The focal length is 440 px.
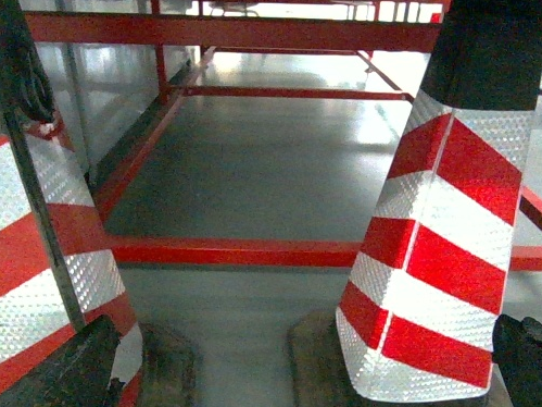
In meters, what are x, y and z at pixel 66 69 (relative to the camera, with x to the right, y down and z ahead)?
(-0.522, -0.342, 1.141)

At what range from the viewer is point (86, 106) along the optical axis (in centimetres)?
125.4

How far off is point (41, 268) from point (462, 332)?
1.700 ft

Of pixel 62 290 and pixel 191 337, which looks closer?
pixel 62 290

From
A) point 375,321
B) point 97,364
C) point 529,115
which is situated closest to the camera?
point 97,364

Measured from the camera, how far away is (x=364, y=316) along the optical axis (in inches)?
24.90

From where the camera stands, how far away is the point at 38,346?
1.498 feet

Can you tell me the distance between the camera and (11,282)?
1.424ft

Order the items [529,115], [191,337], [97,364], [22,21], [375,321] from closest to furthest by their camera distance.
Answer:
[97,364] < [22,21] < [529,115] < [375,321] < [191,337]

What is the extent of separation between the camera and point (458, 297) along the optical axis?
22.01 inches

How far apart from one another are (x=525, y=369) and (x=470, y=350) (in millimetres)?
573

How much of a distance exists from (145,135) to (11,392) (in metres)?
1.461

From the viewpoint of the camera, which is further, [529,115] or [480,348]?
[480,348]

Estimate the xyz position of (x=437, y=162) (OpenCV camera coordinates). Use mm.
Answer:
(188, -46, 501)

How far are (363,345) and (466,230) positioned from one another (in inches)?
8.68

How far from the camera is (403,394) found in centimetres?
60.6

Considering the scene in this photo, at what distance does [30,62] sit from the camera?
0.419 meters

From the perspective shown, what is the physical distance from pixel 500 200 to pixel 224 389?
0.525 metres

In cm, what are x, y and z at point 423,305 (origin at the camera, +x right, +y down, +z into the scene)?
(19.6, 13.2, 56.0)

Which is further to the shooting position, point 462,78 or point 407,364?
point 407,364

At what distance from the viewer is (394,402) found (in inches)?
24.23

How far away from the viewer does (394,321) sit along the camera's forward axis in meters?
0.569

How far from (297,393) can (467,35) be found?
56.8cm
